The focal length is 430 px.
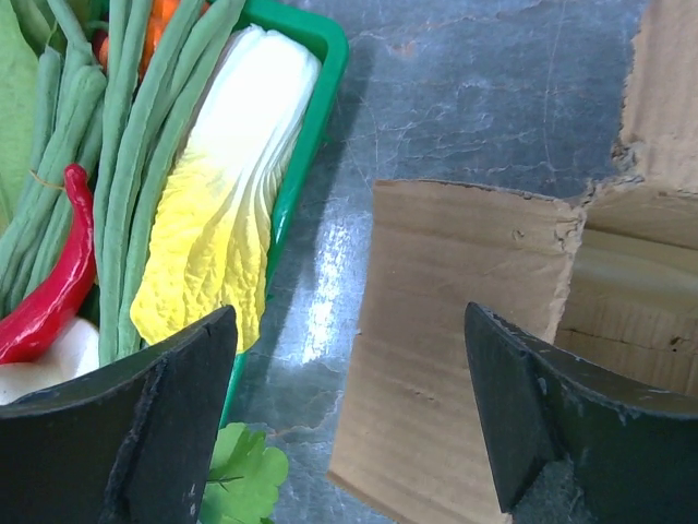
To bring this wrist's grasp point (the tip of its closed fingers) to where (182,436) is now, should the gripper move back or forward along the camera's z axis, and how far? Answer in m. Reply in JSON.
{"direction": "back", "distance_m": 0.047}

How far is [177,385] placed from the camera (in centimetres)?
9.9

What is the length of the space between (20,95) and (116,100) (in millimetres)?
81

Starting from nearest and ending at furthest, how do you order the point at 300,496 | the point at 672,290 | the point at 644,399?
1. the point at 644,399
2. the point at 672,290
3. the point at 300,496

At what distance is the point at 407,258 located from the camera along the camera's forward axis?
0.17 m

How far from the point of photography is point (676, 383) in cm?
30.7

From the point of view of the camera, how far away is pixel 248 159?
0.25m

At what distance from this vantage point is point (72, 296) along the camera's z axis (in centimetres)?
25.0

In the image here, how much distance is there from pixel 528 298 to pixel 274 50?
209mm

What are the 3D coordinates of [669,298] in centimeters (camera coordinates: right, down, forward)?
(22.4, 2.5, 30.3)

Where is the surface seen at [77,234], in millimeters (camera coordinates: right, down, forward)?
(-157, -16, 240)

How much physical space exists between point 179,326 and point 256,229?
7.0 centimetres

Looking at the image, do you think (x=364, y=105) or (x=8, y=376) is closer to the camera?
(x=8, y=376)

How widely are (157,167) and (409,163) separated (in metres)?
0.17

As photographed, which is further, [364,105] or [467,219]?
[364,105]

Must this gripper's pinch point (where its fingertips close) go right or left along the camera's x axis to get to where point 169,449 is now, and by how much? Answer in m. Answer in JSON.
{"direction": "left", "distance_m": 0.040}

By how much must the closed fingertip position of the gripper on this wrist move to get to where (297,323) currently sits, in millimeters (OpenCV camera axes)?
(-44, 28, 189)

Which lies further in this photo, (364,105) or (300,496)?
(300,496)

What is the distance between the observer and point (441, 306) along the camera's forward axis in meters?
0.16

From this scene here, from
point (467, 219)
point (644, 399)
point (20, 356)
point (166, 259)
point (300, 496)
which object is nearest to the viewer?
point (644, 399)

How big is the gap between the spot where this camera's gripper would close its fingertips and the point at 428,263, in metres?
0.04

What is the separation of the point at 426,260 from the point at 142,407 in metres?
0.11

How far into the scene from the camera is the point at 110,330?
232 millimetres

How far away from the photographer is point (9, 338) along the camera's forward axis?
0.24 m

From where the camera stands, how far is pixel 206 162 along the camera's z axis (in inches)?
9.60

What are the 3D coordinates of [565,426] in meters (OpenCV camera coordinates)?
(0.039, 0.031, 0.080)

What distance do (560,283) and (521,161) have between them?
191mm
